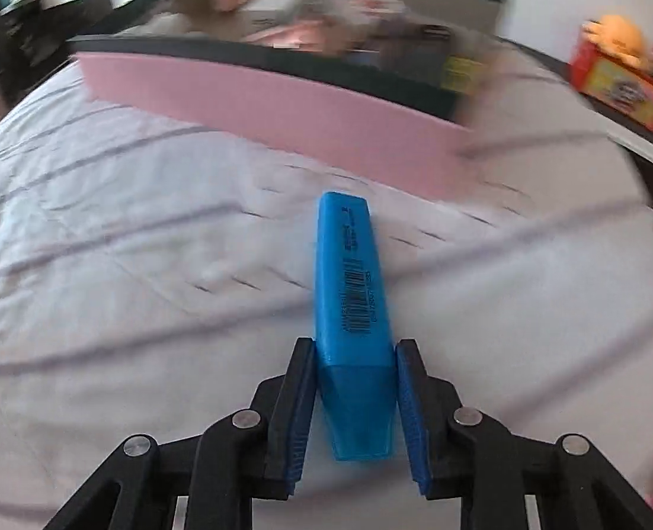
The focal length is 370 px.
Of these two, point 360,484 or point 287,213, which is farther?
point 287,213

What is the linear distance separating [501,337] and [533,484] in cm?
7.4

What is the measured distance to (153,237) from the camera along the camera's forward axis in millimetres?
157

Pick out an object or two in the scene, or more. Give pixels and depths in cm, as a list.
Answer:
- blue highlighter [351,281]: 12.5 cm
- box [272,103]: 15.3 cm

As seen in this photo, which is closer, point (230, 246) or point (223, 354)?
point (223, 354)

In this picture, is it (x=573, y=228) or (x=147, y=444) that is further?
(x=573, y=228)

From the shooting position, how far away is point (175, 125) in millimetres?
198

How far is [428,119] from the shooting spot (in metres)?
0.12

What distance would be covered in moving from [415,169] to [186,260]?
0.344 feet

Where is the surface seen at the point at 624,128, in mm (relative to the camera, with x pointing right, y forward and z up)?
(810, 702, 376)

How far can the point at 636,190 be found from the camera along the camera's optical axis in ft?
0.55

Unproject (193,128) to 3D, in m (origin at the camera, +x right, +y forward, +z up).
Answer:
(-0.079, 0.195, 0.080)

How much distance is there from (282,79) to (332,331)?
0.10 meters

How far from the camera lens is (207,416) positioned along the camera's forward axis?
0.380 feet

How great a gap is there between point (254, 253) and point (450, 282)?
8.1 centimetres

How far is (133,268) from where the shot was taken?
14.9 centimetres

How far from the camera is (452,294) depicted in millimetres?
137

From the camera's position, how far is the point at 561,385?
11.4 centimetres
